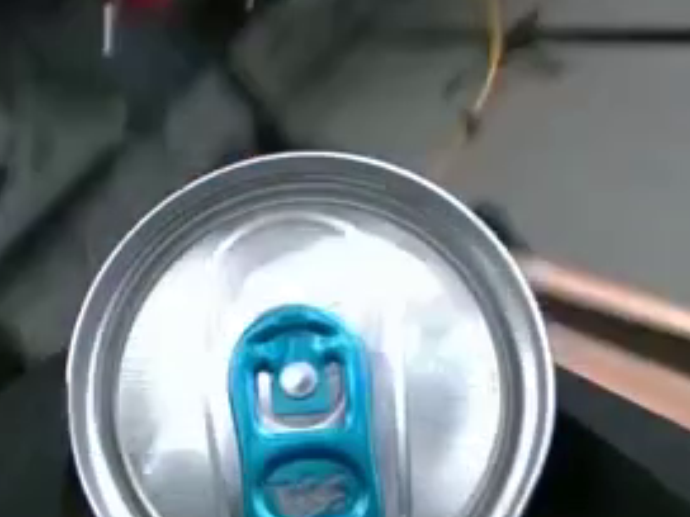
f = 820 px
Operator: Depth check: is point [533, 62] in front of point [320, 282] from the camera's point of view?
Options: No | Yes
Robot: No
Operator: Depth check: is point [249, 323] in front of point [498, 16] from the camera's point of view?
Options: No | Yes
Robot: Yes
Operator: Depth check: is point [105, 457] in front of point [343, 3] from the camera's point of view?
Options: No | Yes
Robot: Yes
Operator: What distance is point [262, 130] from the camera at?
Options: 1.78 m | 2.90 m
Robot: 2.90 m
